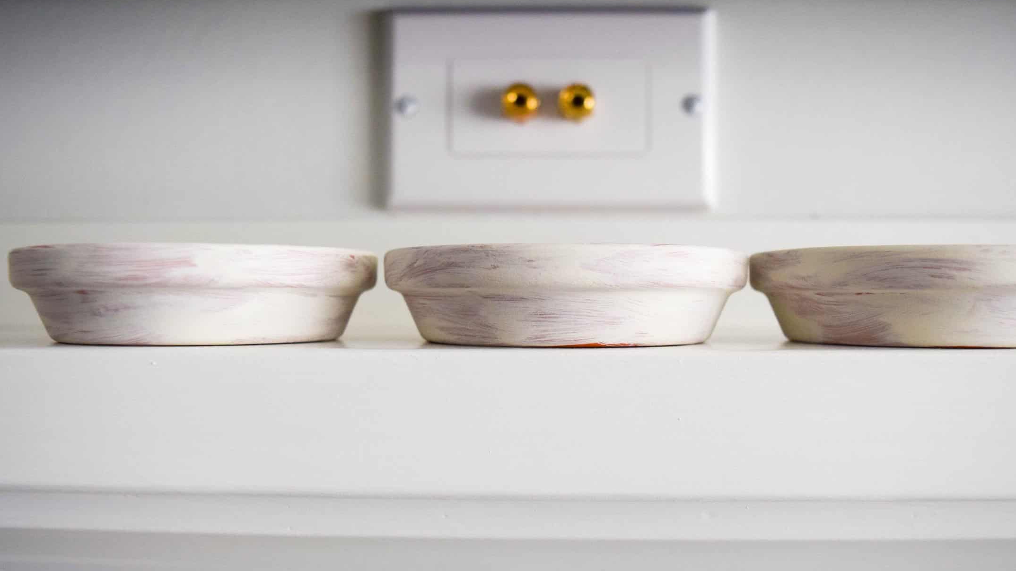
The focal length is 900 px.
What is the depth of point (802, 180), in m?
0.345
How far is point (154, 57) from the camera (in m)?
0.348
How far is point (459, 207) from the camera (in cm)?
34.0
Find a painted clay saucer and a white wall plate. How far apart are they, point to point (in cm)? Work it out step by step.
Painted clay saucer: pixel (936, 292), depth ≈ 22.8 cm
White wall plate: pixel (548, 144), depth ≈ 33.7 cm
Offset across the image ≈ 11.4 cm
Depth offset = 33.7 - 22.8 = 10.9 cm
Distance = √(offset across the image² + depth offset²) = √(11.4² + 10.9²) = 15.8 cm
